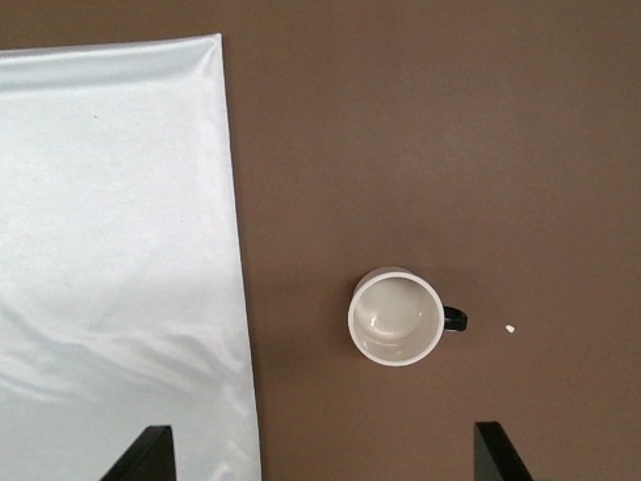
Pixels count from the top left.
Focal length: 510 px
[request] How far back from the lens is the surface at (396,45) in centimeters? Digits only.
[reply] 56.3
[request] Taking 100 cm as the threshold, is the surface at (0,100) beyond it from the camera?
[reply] no
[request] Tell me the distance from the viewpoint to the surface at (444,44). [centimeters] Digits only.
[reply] 55.9
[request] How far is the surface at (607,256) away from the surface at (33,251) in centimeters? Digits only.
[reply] 66.1
